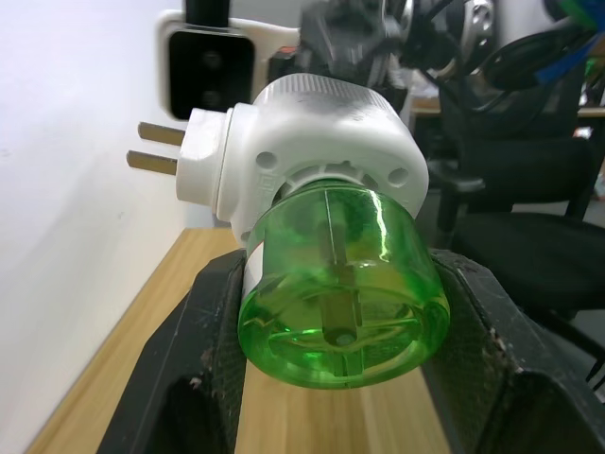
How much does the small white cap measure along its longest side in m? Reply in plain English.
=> Approximately 0.027 meters.
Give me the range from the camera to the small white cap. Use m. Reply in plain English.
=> I'd estimate 0.100 meters.
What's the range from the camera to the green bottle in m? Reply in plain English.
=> That's 0.069 meters.
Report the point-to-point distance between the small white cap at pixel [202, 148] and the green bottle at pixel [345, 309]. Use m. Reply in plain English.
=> Just about 0.059 meters.
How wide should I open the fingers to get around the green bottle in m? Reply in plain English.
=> Roughly 0.039 meters.
